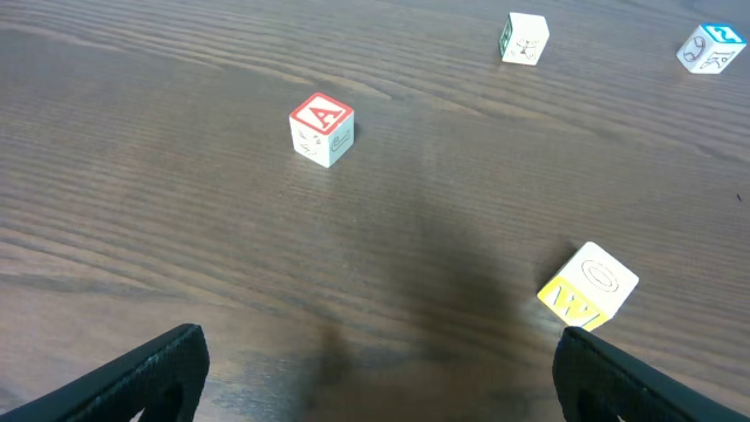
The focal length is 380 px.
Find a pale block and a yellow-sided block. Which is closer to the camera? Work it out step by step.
Pale block: pixel (715, 45), depth ≈ 31.9 cm
Yellow-sided block: pixel (560, 297), depth ≈ 19.5 cm
Depths: 19.5 < 31.9
Answer: yellow-sided block
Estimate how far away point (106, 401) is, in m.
0.062
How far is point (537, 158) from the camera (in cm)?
26.9
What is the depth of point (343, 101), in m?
0.287
